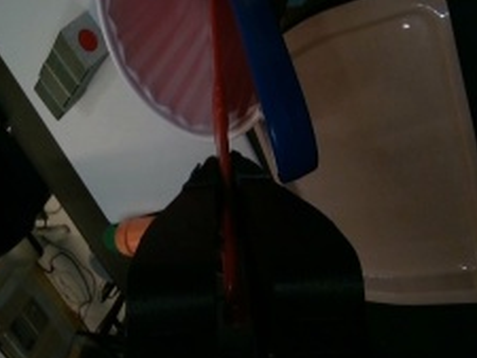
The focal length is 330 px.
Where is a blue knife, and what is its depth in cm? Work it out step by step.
Location: (266, 54)
Edges: (250, 70), (289, 59)
Apparent size = √((289 - 250)² + (70 - 59)²) = 41 px
Physical size ≈ 1.3 cm
Distance from the camera = focal length × physical size / apparent size = 330 × 1.3 / 41 = 10.5 cm
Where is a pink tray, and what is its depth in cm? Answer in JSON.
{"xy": [393, 117], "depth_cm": 25.1}
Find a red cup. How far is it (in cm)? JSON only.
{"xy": [157, 11], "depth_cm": 20.4}
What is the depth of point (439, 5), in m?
0.203
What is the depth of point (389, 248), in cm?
30.7
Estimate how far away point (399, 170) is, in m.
0.267
